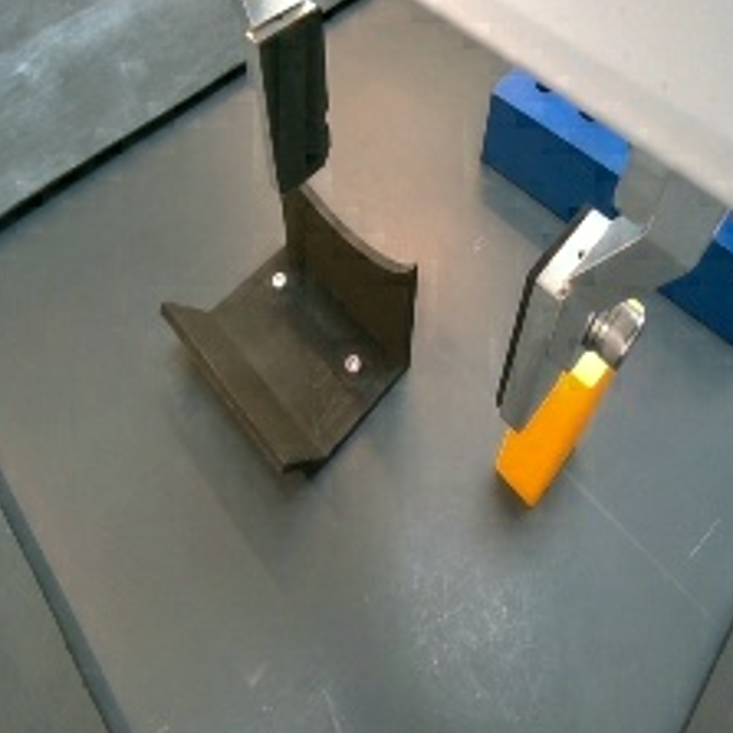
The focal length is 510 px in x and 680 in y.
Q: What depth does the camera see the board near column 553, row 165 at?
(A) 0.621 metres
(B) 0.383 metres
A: (B) 0.383 metres
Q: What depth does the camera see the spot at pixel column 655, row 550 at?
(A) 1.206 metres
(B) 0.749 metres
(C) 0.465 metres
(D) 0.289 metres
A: (D) 0.289 metres
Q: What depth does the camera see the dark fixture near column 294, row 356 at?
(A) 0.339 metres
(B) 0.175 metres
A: (A) 0.339 metres
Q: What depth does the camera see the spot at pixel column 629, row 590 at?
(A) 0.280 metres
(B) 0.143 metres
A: (A) 0.280 metres
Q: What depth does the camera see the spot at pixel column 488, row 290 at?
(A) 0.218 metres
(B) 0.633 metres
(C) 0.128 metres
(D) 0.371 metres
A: (D) 0.371 metres
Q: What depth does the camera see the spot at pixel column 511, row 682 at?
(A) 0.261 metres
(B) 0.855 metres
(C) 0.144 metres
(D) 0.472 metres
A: (A) 0.261 metres
